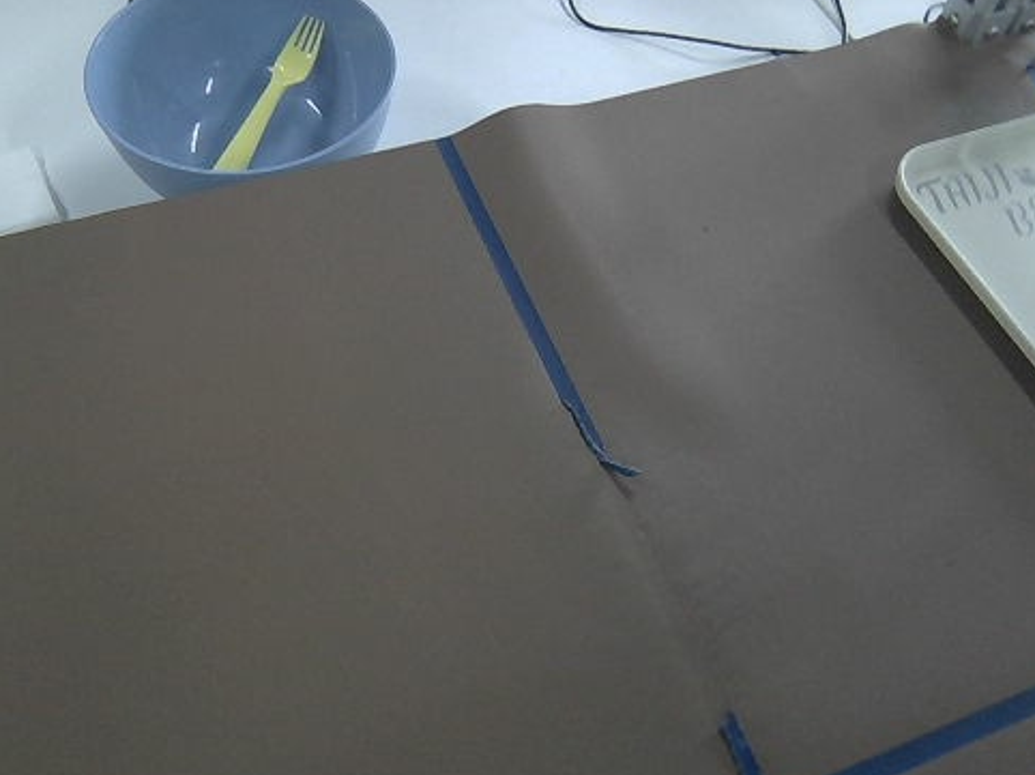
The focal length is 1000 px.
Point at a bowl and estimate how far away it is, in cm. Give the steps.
Location: (179, 65)
Edges: (91, 106), (388, 40)
Apparent size = sqrt((388 - 91)**2 + (106 - 40)**2) = 304 px
Actual size ~ 19.2 cm
Distance = focal length * actual size / apparent size = 1000 * 19.2 / 304 = 63.2 cm
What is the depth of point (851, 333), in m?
0.535
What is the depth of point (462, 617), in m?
0.437
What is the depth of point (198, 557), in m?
0.445
